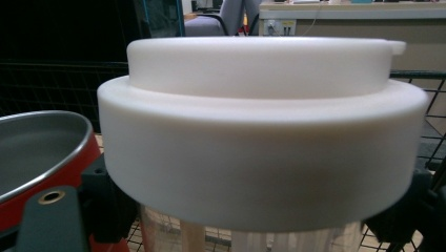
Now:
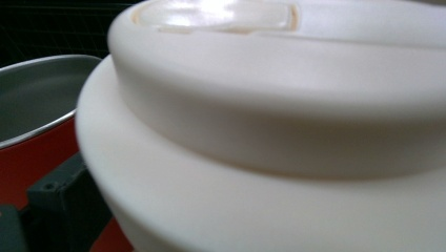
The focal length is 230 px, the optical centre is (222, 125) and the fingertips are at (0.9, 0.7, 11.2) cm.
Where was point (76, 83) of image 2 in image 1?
[64, 139]
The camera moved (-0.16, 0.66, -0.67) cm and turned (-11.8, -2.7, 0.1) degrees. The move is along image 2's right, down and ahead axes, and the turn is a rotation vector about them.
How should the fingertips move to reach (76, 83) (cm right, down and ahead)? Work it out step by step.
In image 1: (64, 139)
Lens distortion: small
Without the rotation = (64, 139) rotated by (11.8, 2.7, -0.1) degrees = (78, 92)
Disparity in y = 92 − 83 = 9 px, too small to triangulate
Depth by eye ≈ 14.8 cm
Right of the camera = (x − centre x) × depth / focal length = (76 − 222) × 14.8 / 230 = -9.4 cm
Down from the camera = (y − centre y) × depth / focal length = (83 − 125) × 14.8 / 230 = -2.7 cm
From the fingertips = (right, down, depth) − fingertips = (-9.4, -2.7, 14.8) − (0.9, 0.7, 11.2) = (-10.3, -3.4, 3.6) cm
Would closing now pinch that exact spot? no
